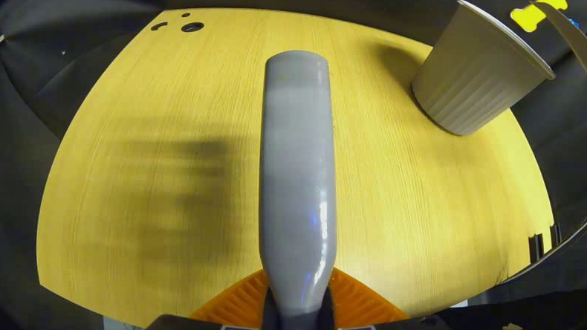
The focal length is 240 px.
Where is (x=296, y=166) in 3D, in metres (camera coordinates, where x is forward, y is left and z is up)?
(0.099, -0.001, -0.001)

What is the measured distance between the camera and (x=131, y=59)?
369 millimetres

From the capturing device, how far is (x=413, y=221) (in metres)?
0.291

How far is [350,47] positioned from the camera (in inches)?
18.63

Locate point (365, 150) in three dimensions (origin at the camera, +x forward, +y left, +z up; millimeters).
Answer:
(336, -106, 24)

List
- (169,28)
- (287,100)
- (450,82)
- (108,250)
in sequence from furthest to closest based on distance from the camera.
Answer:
(169,28) → (450,82) → (108,250) → (287,100)

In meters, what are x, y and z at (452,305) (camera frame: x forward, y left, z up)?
(0.230, -0.229, -0.237)

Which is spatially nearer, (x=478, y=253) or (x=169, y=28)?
(x=478, y=253)

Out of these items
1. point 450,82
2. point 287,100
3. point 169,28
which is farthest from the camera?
point 169,28

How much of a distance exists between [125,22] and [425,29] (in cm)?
90.1

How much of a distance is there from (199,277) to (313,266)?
7.79 inches

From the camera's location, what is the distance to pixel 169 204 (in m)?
0.257

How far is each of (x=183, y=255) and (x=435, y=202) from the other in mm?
351

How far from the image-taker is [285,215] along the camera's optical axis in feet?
0.309

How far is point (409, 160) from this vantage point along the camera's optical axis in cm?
34.0

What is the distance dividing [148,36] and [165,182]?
44.2 centimetres

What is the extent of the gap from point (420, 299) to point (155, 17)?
917mm

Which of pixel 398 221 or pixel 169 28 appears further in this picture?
pixel 169 28

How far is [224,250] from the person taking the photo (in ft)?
0.795

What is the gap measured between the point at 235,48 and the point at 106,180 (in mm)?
358

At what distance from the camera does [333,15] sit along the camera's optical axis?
0.521 m

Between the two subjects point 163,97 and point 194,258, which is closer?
point 194,258

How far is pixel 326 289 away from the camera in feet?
0.324
